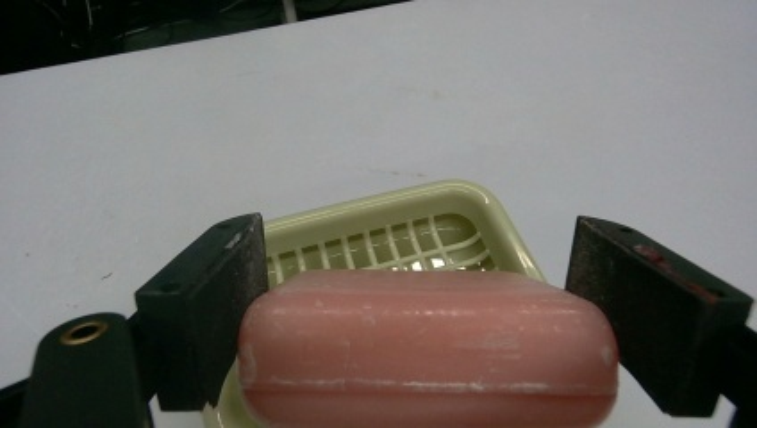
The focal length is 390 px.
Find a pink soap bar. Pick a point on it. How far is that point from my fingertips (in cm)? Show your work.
Where the fingertips would meet: pixel (411, 239), depth ~ 11.4 cm
Pink soap bar: pixel (379, 348), depth ~ 6.7 cm
Ahead = object depth - fingertip depth = 6.7 - 11.4 = -4.7 cm
Right of the fingertips ~ -0.9 cm
Down from the fingertips ~ 1.6 cm
Total distance = sqrt(ahead**2 + right**2 + down**2) = sqrt((-4.7)**2 + (-0.9)**2 + 1.6**2) = 5.0 cm
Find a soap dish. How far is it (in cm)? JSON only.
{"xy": [434, 227], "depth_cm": 17.1}
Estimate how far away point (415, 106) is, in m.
0.245
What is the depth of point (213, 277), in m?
0.070
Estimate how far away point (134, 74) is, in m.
0.268
